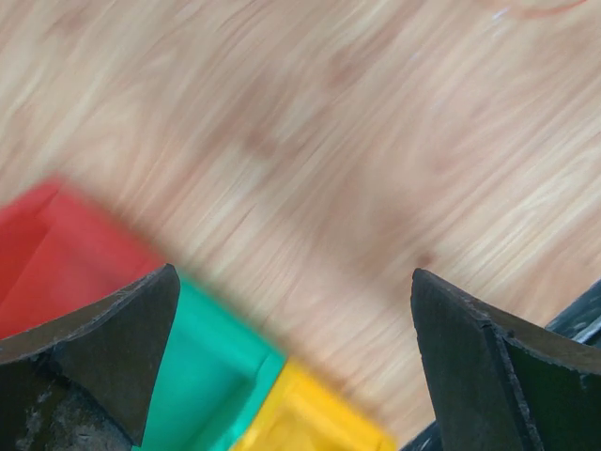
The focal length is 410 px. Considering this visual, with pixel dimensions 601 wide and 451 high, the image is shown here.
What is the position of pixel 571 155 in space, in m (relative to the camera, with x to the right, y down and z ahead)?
(0.213, -0.055, 0.319)

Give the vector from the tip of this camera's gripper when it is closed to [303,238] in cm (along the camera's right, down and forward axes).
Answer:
(0.6, -0.8, 19.6)

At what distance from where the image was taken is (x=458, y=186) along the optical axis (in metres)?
0.329

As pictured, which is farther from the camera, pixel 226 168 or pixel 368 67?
pixel 226 168

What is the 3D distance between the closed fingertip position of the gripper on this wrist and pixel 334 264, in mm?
201

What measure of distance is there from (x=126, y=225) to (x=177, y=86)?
0.415 ft

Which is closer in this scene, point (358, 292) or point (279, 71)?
point (279, 71)

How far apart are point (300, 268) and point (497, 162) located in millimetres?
182

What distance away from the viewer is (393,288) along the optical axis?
0.348 m

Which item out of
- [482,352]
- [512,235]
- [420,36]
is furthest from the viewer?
[512,235]

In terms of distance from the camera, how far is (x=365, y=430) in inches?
13.19

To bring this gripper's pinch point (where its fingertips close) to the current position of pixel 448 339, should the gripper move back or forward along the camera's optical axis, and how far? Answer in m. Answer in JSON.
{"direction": "back", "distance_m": 0.037}

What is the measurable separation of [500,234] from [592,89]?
128 mm

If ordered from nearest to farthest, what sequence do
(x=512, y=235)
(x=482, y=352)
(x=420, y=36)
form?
(x=482, y=352) → (x=420, y=36) → (x=512, y=235)

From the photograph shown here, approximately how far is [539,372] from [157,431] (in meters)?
0.404

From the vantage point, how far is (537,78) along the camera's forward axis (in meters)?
0.311

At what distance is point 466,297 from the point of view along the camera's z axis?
11.6 cm

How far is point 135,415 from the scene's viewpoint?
0.111 m

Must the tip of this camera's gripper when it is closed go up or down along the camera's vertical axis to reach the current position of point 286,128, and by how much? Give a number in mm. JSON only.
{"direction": "up", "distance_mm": 98}

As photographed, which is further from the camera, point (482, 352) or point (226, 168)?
point (226, 168)

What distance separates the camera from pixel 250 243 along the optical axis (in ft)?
1.147

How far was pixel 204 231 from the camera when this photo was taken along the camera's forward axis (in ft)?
1.150

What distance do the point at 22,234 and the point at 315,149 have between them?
0.245 m

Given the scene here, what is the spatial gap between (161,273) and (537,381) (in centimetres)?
10.9

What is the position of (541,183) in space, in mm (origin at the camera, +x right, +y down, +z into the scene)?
(193, -33, 325)

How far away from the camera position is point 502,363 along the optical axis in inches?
3.32

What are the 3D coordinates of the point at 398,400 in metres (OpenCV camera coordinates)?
(0.089, 0.159, 0.366)
